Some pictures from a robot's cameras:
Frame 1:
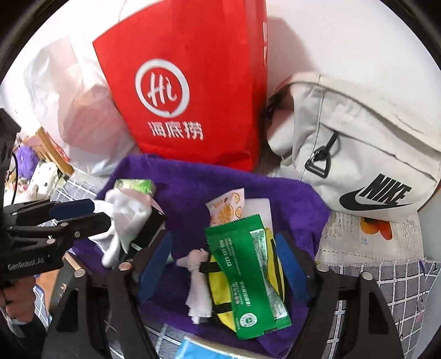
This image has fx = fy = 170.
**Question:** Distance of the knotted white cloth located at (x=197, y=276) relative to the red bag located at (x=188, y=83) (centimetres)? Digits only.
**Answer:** 21.3

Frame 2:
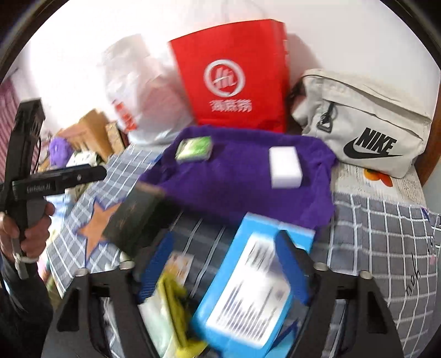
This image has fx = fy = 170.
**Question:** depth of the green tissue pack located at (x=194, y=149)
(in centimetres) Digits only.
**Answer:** 35.7

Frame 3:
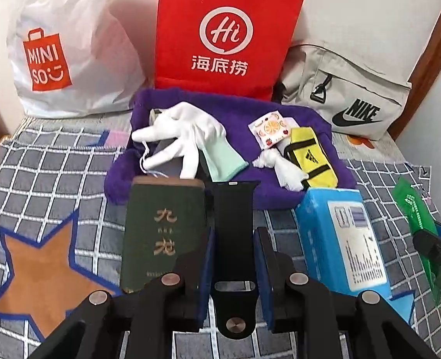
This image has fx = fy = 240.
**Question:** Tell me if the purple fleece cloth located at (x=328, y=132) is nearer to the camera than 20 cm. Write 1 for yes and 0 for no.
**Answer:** 0

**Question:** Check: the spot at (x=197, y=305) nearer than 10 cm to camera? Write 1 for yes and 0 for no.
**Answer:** 1

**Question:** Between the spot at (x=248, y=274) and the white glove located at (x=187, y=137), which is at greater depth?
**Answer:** white glove located at (x=187, y=137)

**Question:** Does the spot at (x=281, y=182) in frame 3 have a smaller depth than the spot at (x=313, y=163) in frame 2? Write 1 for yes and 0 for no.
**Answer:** 0

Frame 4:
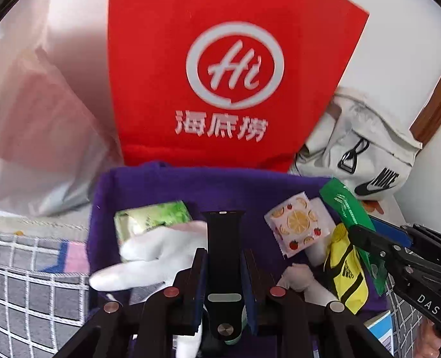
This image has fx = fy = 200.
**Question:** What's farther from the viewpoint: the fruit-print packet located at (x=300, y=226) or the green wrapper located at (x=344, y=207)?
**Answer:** fruit-print packet

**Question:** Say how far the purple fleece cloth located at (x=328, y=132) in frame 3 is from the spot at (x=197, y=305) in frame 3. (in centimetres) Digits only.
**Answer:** 42.0

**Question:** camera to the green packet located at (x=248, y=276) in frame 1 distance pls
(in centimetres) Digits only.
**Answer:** 13.9

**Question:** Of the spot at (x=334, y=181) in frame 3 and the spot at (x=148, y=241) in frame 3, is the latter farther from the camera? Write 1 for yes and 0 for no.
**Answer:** 0

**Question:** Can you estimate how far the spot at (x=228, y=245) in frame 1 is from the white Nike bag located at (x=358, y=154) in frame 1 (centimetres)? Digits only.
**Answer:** 18.0

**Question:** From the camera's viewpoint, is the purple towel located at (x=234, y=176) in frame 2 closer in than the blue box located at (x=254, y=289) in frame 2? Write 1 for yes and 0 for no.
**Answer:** 0

